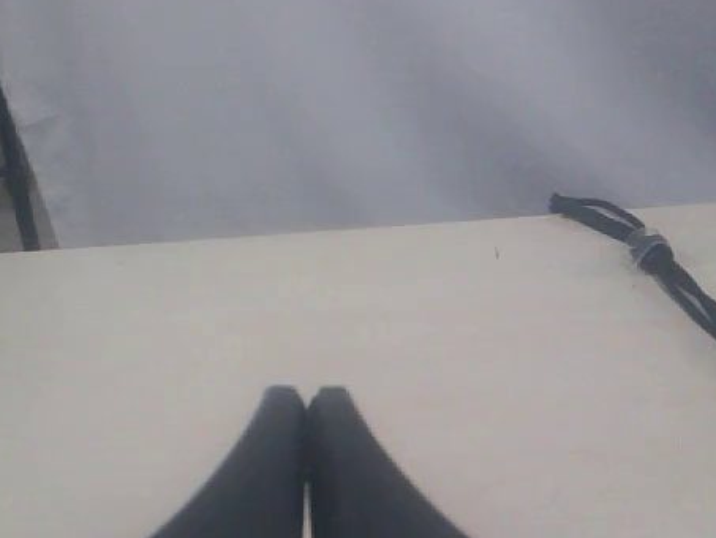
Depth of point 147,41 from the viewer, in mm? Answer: 890 mm or so.
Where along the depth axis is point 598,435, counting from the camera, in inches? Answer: It's roughly 18 in from the lens.
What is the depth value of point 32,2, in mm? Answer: Point 32,2 sits about 861 mm away.
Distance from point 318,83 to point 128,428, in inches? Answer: ~23 in
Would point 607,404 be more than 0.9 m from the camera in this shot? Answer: No.
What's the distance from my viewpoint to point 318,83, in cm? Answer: Maybe 94 cm.
